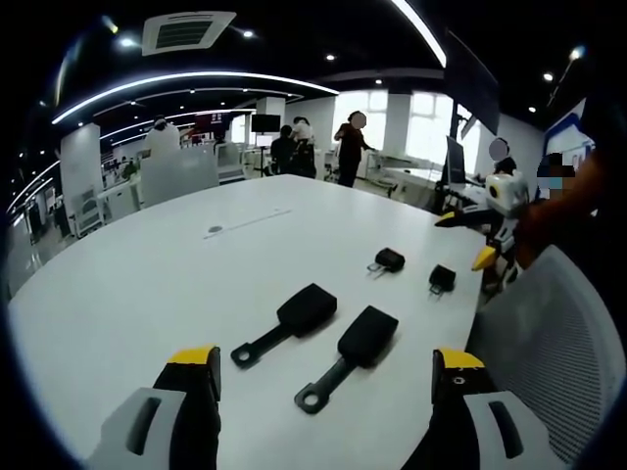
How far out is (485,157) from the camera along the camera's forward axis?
100.50 inches

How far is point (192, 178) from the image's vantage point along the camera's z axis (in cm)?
91.3

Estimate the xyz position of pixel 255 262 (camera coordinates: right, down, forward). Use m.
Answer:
(-0.132, 0.028, 0.393)

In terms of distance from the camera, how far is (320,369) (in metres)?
0.212

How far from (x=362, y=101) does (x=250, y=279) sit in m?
5.117

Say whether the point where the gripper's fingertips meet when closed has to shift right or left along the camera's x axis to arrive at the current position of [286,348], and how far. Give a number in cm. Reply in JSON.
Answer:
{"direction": "left", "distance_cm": 4.8}

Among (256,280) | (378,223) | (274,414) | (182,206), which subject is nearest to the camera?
(274,414)

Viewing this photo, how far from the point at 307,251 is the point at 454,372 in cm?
38.8

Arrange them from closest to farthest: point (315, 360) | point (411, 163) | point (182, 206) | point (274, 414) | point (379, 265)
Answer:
point (274, 414)
point (315, 360)
point (379, 265)
point (182, 206)
point (411, 163)

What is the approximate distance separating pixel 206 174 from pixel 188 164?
0.127 m

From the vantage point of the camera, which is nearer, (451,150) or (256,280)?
(256,280)

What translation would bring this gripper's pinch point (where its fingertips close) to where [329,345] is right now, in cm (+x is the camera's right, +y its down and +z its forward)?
(0.6, 6.4, 12.8)

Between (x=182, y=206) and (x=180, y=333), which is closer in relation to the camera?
(x=180, y=333)

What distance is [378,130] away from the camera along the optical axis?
12.871 feet

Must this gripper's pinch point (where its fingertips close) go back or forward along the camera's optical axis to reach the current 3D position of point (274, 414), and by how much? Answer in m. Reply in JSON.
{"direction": "forward", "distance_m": 0.042}

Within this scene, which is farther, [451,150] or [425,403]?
[451,150]

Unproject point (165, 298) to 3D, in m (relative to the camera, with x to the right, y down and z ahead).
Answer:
(-0.275, 0.086, 0.278)

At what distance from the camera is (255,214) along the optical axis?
61.5 cm

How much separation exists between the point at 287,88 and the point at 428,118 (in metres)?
3.745

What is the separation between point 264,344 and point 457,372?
0.726 ft

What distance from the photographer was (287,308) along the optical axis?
26.2cm

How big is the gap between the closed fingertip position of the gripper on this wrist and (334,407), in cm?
12.1

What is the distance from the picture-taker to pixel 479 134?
8.130 feet

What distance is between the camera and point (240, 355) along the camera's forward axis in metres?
0.211

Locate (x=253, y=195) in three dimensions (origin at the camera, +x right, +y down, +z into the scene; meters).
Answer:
(-0.287, -0.222, 0.807)

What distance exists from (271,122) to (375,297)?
3.932m

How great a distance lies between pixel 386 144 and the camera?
390.6 centimetres
